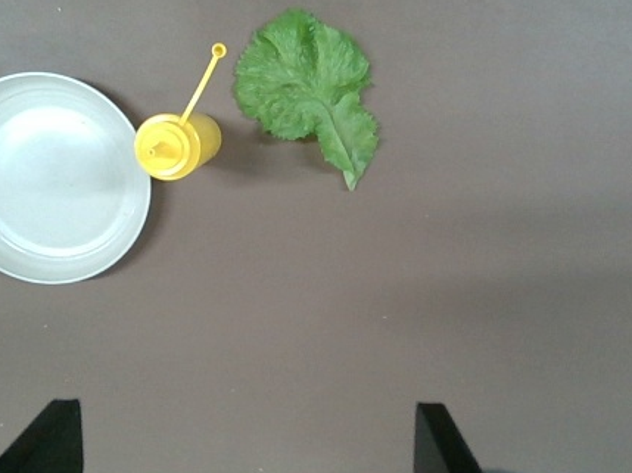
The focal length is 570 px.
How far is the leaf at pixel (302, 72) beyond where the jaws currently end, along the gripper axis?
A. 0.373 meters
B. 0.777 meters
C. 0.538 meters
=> A
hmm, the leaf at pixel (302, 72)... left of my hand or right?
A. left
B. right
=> B
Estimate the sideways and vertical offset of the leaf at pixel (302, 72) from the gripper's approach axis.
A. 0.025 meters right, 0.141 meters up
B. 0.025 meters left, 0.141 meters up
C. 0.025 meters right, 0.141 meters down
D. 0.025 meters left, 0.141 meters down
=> A
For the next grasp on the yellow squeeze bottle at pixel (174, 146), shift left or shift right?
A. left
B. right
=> A
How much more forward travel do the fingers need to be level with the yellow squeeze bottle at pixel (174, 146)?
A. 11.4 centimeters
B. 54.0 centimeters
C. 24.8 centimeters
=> C
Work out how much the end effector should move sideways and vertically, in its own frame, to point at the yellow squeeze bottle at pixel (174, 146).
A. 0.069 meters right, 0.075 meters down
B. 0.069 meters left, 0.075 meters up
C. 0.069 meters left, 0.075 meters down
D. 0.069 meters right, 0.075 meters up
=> B
